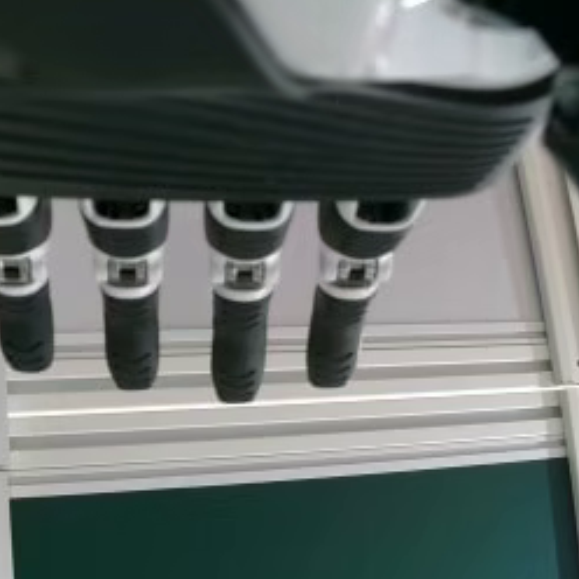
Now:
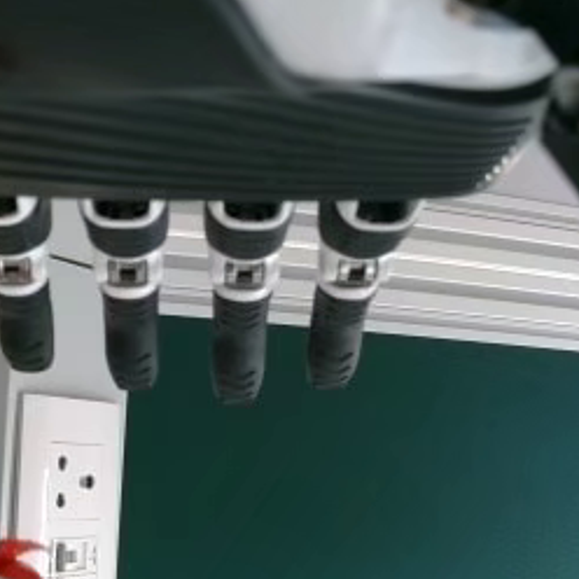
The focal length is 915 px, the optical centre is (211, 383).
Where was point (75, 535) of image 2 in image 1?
out of view
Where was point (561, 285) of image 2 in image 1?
[438, 404]
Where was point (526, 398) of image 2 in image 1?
[415, 523]
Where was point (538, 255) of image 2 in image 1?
[411, 378]
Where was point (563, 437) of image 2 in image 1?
[459, 556]
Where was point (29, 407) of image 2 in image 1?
out of view
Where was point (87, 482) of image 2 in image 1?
out of view
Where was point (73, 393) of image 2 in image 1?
out of view
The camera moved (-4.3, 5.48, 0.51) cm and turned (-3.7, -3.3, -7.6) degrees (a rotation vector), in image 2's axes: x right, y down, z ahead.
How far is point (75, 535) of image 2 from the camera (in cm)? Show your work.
Same point in image 1: out of view, so can't triangulate
Depth: about 40.7 cm
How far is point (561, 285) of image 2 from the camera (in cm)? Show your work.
Same point in image 1: (438, 404)
Lens distortion: too large to triangulate
Depth: about 50.4 cm
